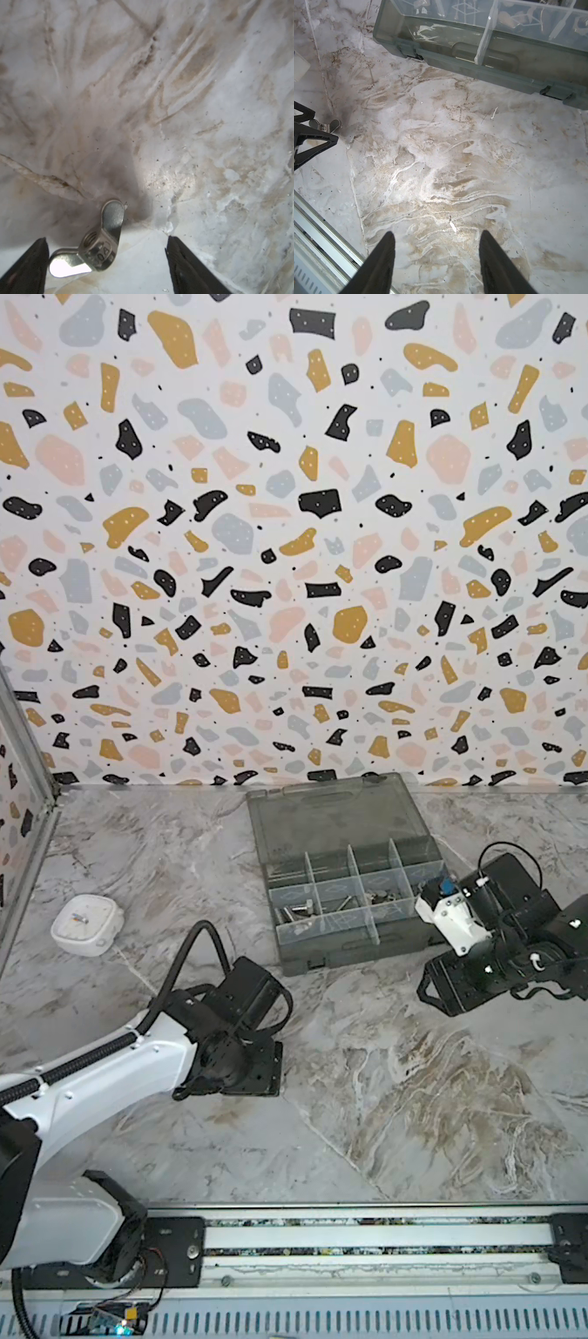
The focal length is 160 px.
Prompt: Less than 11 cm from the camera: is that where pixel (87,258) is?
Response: yes

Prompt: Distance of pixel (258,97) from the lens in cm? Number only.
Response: 12.1

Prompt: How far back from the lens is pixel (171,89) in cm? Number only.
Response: 10.1

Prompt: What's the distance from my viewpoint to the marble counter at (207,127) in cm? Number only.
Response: 11.5

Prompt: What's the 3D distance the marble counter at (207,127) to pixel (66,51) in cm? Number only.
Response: 9.2

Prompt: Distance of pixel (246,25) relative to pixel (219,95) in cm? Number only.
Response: 3.5

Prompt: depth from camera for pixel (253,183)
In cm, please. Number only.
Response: 13.6

